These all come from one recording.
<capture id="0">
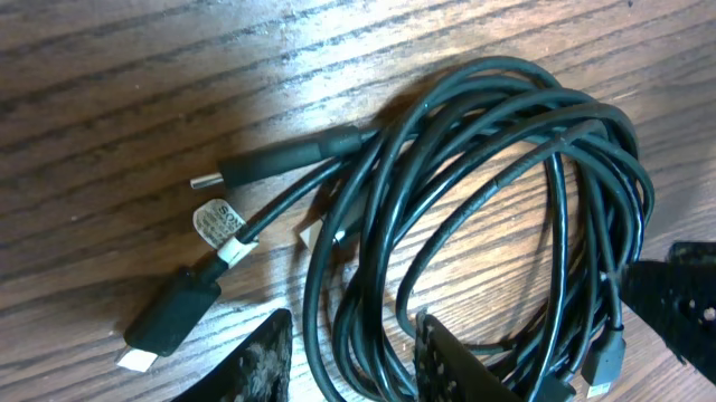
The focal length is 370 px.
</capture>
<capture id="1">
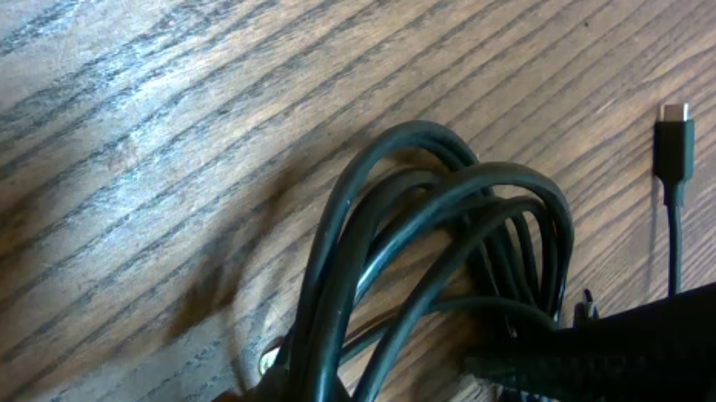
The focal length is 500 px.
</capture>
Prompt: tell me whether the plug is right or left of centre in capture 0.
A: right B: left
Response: A: right

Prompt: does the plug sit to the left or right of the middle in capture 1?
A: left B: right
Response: B: right

